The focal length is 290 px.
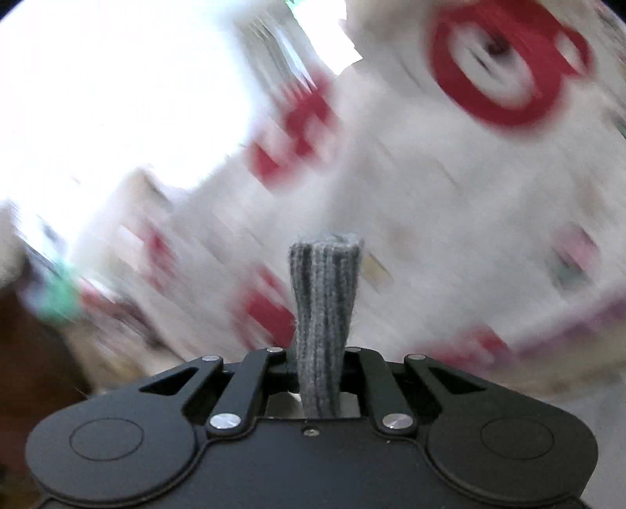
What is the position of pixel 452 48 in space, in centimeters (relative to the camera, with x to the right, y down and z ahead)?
(17.8, -28.2, 25.6)

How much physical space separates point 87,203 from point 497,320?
156.3cm

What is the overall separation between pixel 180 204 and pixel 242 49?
79.44 inches

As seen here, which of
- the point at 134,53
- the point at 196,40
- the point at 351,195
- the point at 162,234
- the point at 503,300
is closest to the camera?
the point at 503,300

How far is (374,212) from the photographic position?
14.80 inches

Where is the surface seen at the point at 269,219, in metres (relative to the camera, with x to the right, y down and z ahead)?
(-0.072, -0.086, 0.484)

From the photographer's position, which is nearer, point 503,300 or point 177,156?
point 503,300

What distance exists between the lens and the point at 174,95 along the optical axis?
57.39 inches

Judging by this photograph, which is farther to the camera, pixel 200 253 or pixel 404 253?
pixel 200 253

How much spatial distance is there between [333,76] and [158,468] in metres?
0.474

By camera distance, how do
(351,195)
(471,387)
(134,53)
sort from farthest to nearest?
(134,53) → (351,195) → (471,387)

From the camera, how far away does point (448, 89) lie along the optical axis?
27.8 cm

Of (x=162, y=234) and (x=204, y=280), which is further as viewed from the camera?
(x=162, y=234)

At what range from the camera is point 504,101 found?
9.48 inches

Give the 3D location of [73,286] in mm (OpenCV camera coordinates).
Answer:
(-813, 55, 741)

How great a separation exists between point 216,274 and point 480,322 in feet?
1.684

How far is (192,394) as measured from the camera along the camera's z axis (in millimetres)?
65

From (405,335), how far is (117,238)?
1.289m

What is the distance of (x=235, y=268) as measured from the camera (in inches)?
22.25

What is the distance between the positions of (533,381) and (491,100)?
1.256ft

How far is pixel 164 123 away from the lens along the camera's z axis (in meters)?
1.392

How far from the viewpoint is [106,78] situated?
114.2 centimetres

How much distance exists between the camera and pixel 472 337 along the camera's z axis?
0.348 metres
